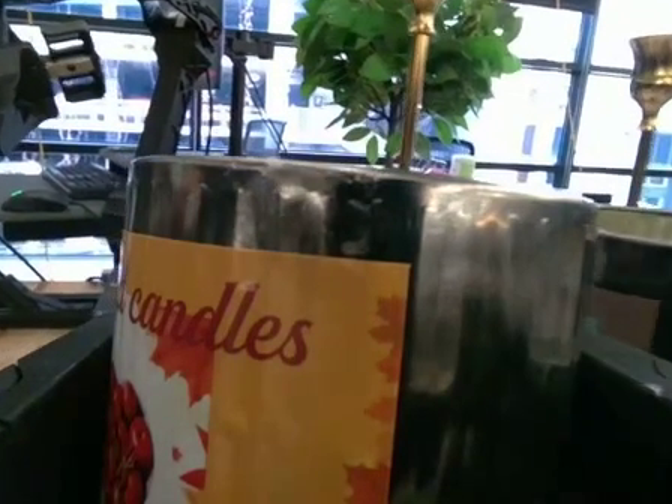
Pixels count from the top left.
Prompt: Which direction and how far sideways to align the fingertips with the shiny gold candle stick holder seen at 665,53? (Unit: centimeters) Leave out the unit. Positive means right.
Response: +17.2

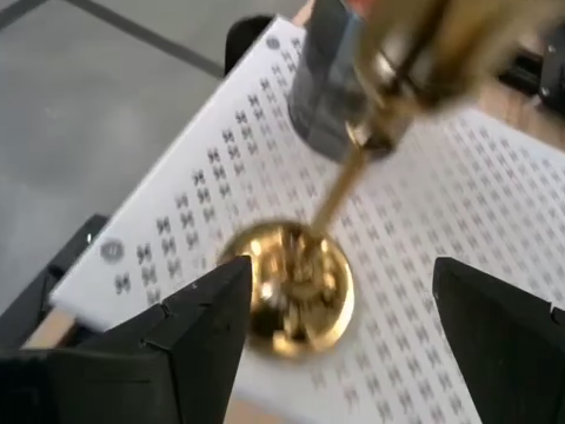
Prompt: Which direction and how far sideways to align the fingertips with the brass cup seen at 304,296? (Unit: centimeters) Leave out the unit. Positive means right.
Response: -1.4

